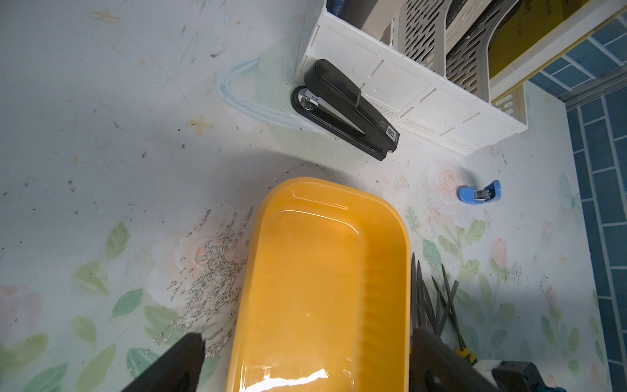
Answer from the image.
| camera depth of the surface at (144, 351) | 8 inches |
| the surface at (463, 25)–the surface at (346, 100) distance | 8 inches |
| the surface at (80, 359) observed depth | 7 inches |
